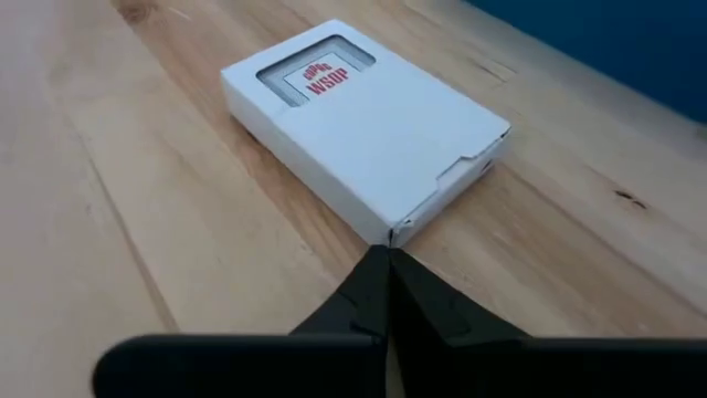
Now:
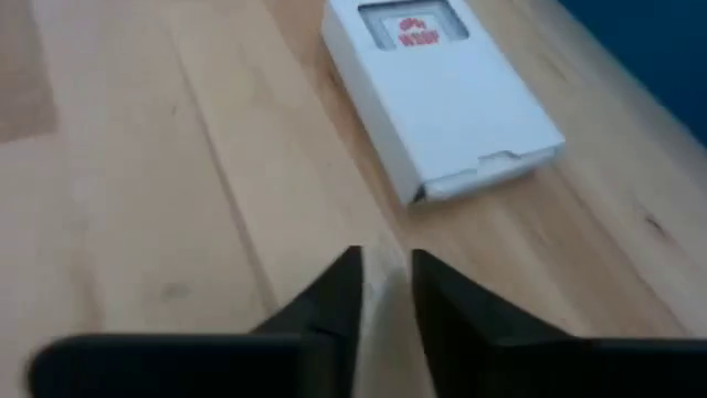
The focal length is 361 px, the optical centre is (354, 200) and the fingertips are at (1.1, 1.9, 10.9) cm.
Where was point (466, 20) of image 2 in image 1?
[365, 46]
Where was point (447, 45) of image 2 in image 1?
[359, 77]
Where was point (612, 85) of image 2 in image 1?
[542, 60]
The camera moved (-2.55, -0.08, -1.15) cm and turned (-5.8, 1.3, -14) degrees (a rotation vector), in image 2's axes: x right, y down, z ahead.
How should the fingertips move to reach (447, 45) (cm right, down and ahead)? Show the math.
In image 1: (359, 77)
Lens distortion: small
With the camera's turn undone = (359, 77) rotated by (5.8, -1.3, 14) degrees = (386, 39)
Shift in x = 386 − 447 = -61 px
Pixels from centre = 386 − 354 = 32 px
Depth = (focal length × move right − pixels from centre × move ahead) ÷ shift = (361 × (-2.55) − 32 × (-1.15)) ÷ (-61) = (-920.55 − (-36.8)) ÷ (-61) = -883.75 ÷ (-61) = 14.5 cm
Right of the camera = (x − centre x) × depth ÷ focal length = (447 − 354) × 14.5 ÷ 361 = 3.7 cm
Down from the camera = (y − centre y) × depth ÷ focal length = (45 − 200) × 14.5 ÷ 361 = -6.2 cm
Offset = (right, down, depth) − fingertips = (3.7, -6.2, 14.5) − (1.1, 1.9, 10.9) = (2.6, -8.1, 3.6) cm
Would closing now pinch that exact spot? no
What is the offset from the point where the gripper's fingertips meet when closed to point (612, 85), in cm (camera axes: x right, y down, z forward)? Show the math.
In image 1: (542, 60)
Lens distortion: small
With the camera's turn undone = (542, 60) rotated by (5.8, -1.3, 14) degrees = (572, 70)
Shift in x = 572 − 612 = -40 px
Pixels from centre = 572 − 354 = 218 px
Depth = (focal length × move right − pixels from centre × move ahead) ÷ shift = (361 × (-2.55) − 218 × (-1.15)) ÷ (-40) = (-920.55 − (-250.7)) ÷ (-40) = -669.85 ÷ (-40) = 16.7 cm
Right of the camera ≈ 12.1 cm
Down from the camera ≈ -5.4 cm
Offset = (right, down, depth) − fingertips = (12.1, -5.4, 16.7) − (1.1, 1.9, 10.9) = (11.0, -7.3, 5.8) cm
Would closing now pinch that exact spot? no
